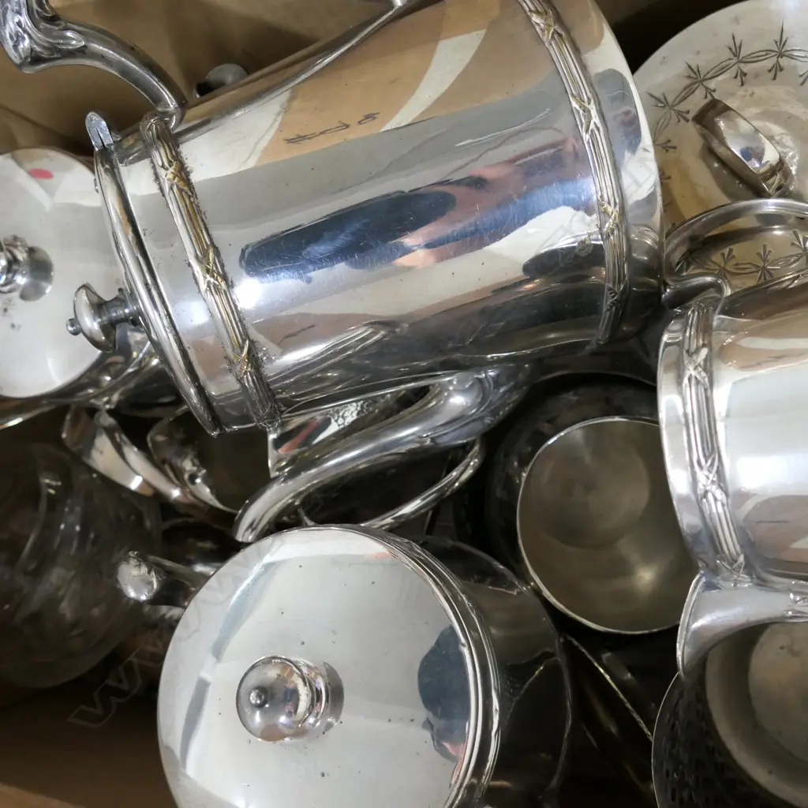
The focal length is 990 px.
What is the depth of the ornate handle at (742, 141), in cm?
45.0
